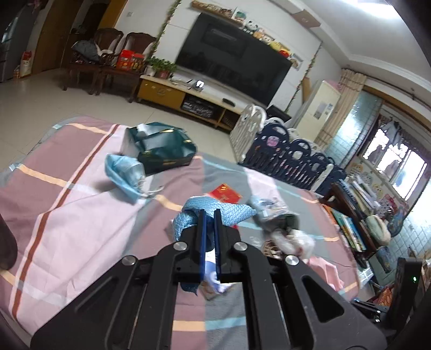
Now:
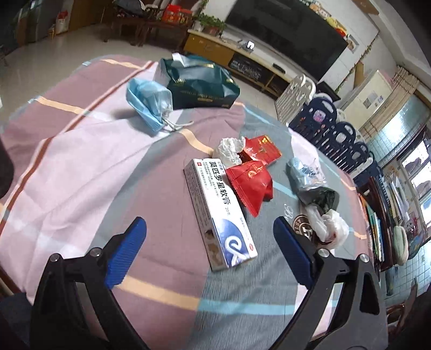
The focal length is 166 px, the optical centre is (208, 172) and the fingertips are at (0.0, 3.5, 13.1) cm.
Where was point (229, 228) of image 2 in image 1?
[210, 266]
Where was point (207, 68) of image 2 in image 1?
[167, 133]
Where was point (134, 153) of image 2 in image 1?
[124, 223]
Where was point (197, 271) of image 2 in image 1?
[196, 302]
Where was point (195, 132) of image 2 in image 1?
[167, 195]
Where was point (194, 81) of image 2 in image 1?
[159, 148]
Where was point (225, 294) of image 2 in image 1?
[222, 314]
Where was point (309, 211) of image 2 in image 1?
[273, 236]
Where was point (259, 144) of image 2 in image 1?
[219, 193]
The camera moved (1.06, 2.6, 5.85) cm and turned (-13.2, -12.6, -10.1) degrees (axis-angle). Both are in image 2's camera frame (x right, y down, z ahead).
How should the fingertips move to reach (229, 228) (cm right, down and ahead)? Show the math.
In image 1: (210, 266)
Lens distortion: too large to triangulate
Estimated depth ≈ 17.0 cm
Right of the camera ≈ 2.2 cm
Down from the camera ≈ 6.0 cm
Offset = (right, down, depth) - fingertips = (2.2, 6.0, 17.0) - (0.0, 3.5, 13.1) = (2.2, 2.5, 3.9) cm
Between the fingers? no
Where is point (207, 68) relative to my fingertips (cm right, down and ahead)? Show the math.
In image 1: (167, 133)
Lens distortion: too large to triangulate
Estimated depth ≈ 26.6 cm
Right of the camera ≈ -0.3 cm
Down from the camera ≈ -19.6 cm
Offset = (right, down, depth) - fingertips = (-0.3, -19.6, 26.6) - (0.0, 3.5, 13.1) = (-0.3, -23.1, 13.5) cm
Between the fingers? no
